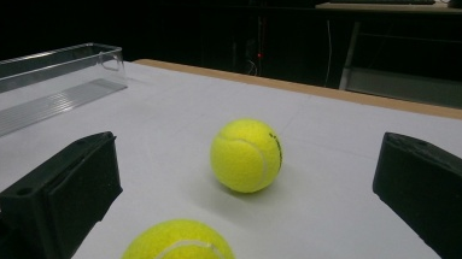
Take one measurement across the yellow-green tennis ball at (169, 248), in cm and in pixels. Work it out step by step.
Real span ≈ 5.2 cm
Edge pixels: (127, 248), (229, 248)
Span in the image = 229 − 127 = 102 px
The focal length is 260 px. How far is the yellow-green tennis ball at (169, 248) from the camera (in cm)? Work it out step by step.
Depth = focal length × real span ÷ span in the image = 260 × 5.2 ÷ 102 = 13.3 cm
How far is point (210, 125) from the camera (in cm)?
35.9
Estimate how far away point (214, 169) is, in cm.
23.2
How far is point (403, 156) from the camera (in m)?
0.078
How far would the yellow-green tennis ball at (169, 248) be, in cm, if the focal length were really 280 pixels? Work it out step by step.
Depth = focal length × real span ÷ span in the image = 280 × 5.2 ÷ 102 = 14.3 cm
